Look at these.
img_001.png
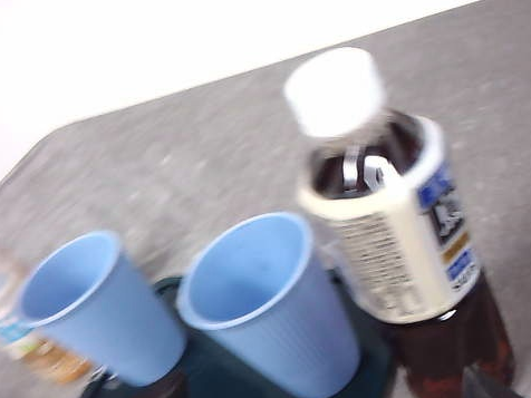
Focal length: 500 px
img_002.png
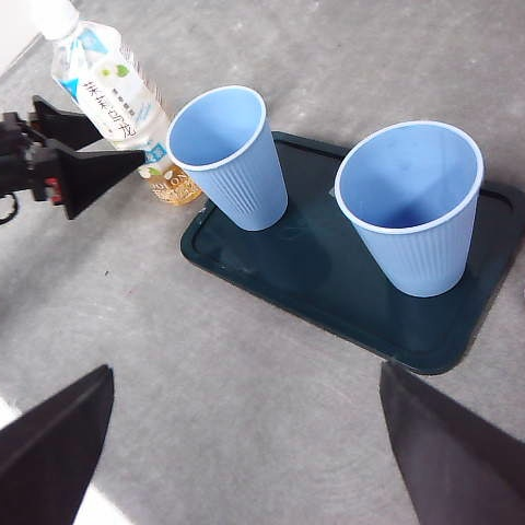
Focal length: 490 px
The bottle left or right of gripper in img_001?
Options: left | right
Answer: right
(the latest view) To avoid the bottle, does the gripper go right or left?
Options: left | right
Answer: right
